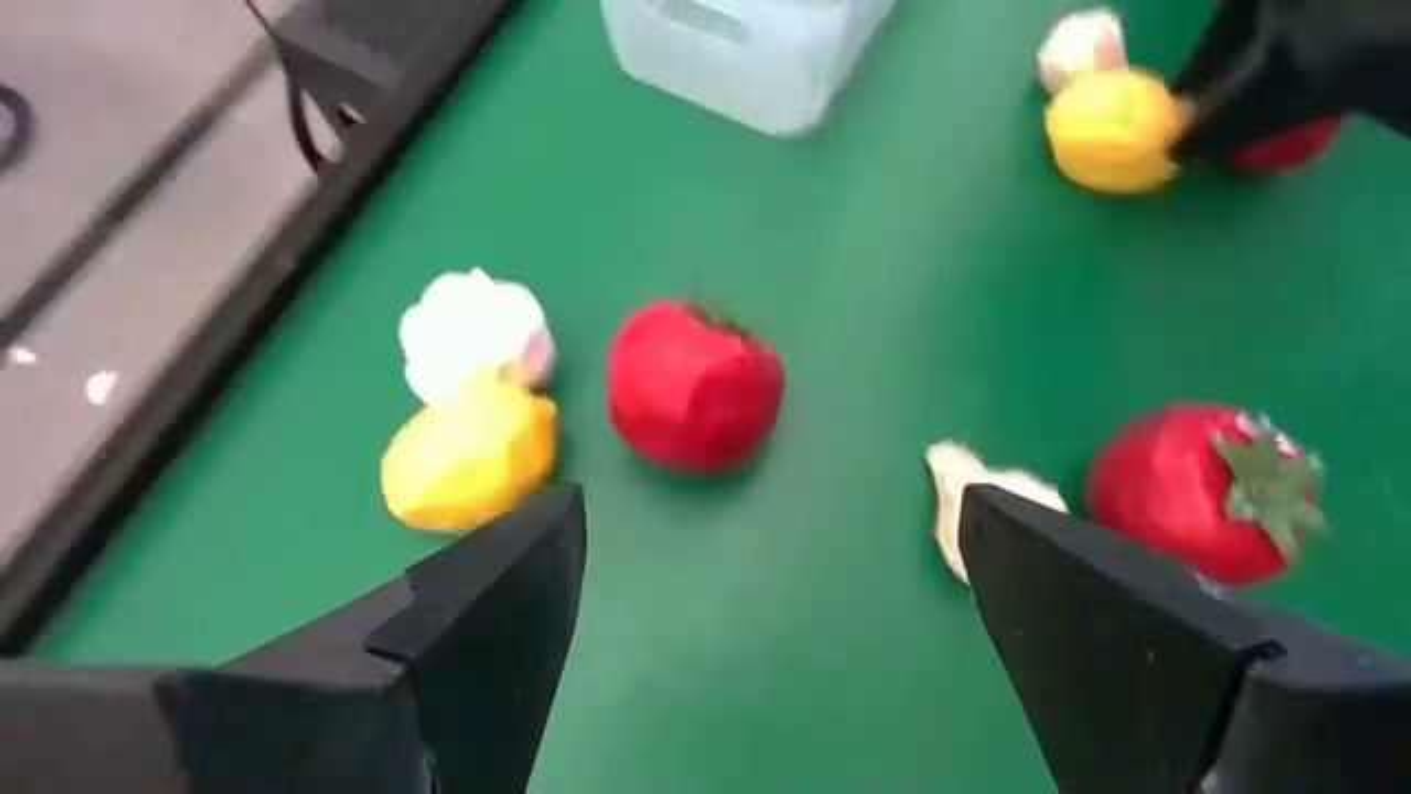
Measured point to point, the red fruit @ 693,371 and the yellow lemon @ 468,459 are 8.8 cm apart.
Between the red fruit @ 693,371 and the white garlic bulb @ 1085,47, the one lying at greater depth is the white garlic bulb.
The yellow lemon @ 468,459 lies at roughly 26.0 cm from the camera.
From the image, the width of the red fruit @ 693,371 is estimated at 6.6 cm.
